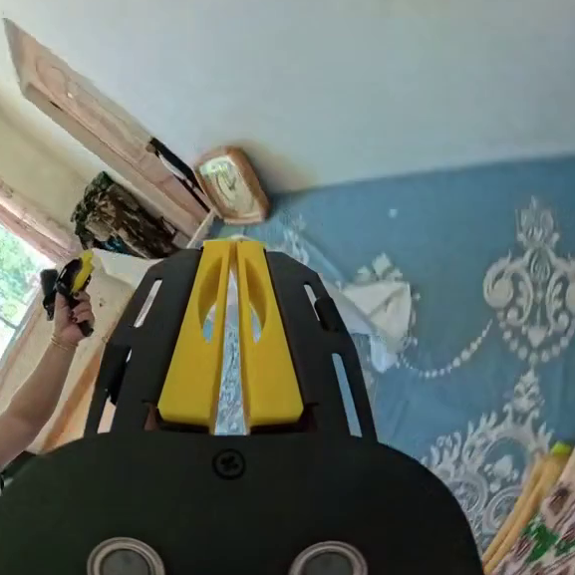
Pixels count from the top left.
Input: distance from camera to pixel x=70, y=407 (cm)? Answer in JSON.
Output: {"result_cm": 278.5}
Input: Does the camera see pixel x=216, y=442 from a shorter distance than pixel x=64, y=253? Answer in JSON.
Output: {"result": true}
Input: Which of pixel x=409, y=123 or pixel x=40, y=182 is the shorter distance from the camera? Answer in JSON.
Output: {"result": "pixel x=409, y=123"}
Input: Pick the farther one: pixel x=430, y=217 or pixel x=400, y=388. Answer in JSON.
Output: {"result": "pixel x=430, y=217"}
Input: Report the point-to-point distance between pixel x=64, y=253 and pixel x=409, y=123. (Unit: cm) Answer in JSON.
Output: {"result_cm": 333.7}
